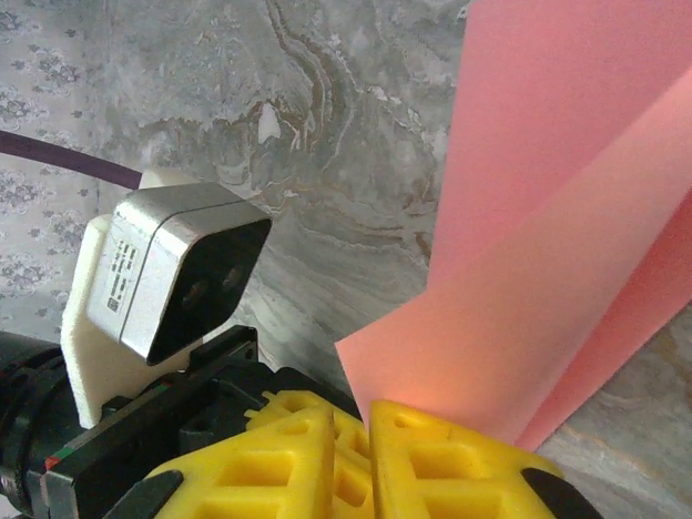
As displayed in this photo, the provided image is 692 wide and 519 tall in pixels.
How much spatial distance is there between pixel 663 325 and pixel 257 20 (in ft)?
0.656

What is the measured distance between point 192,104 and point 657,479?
0.951 feet

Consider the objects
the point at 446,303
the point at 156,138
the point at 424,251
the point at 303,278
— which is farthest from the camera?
the point at 156,138

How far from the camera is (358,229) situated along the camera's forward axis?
15.5cm

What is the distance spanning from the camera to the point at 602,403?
0.093m

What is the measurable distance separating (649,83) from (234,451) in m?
0.101

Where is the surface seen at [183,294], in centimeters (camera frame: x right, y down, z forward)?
(-4.0, 0.9, 10.8)

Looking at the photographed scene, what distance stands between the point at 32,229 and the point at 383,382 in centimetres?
67.7

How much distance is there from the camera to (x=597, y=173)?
0.280 ft

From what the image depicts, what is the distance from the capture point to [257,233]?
0.128 metres

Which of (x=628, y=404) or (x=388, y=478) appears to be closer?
(x=388, y=478)

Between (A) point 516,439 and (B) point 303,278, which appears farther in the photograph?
(B) point 303,278

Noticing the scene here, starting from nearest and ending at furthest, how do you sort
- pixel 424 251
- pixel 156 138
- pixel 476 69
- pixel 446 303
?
pixel 446 303 < pixel 476 69 < pixel 424 251 < pixel 156 138

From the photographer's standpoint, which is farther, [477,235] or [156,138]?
[156,138]

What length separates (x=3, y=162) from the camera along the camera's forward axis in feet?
1.895

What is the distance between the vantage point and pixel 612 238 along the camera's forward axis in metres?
0.082

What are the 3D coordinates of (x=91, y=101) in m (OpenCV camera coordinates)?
(-0.347, -0.216, 0.586)

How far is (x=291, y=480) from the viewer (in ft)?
0.205

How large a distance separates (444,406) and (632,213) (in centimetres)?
5.2

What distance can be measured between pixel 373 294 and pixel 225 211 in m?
0.059

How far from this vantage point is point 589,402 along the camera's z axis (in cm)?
9.5

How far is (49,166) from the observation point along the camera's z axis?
610 mm

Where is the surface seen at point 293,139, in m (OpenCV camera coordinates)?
(-0.022, -0.051, 0.184)
